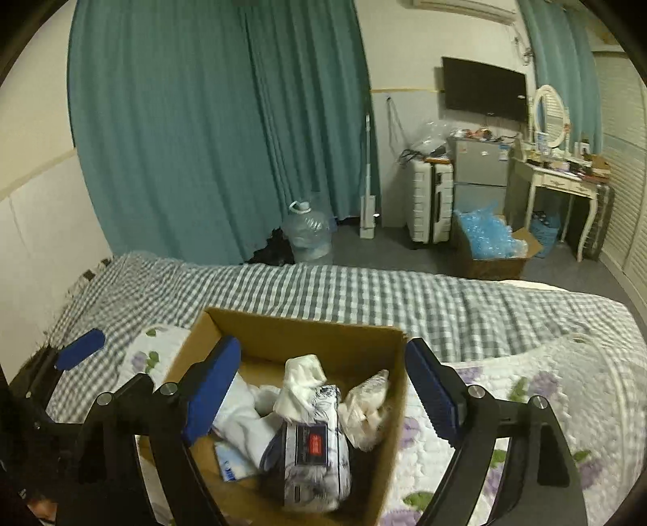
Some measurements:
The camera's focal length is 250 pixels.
Estimate the true distance between the point at [232, 218] and the point at [265, 69].
1. 1.74 metres
2. 0.88 metres
3. 1.24 metres
4. 2.44 metres
Answer:
3
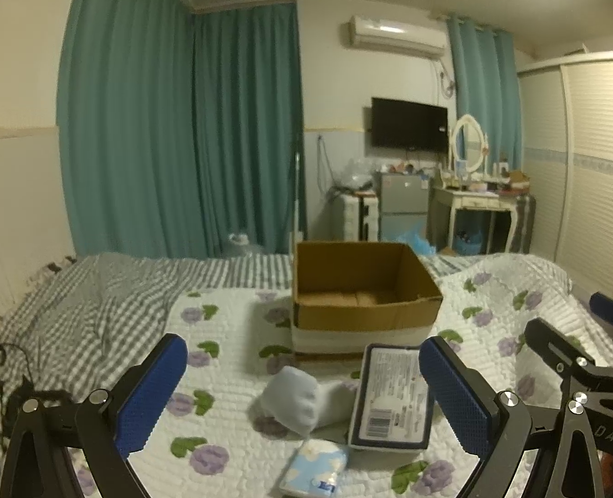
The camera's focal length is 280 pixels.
Estimate the true distance between the point at [477, 368] and the point at [217, 491].
1. 0.57 metres
2. 0.37 metres
Answer:
2
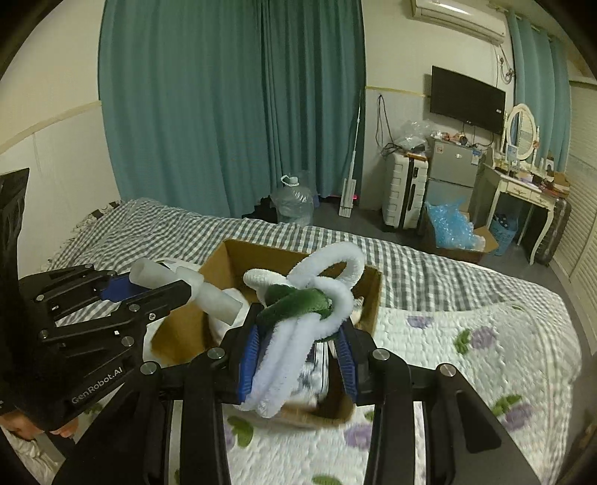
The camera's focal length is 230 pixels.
Estimate the true distance between the point at [178, 319] and the point at [322, 196].
1. 1.99 metres
2. 3.26 metres
Answer:
1
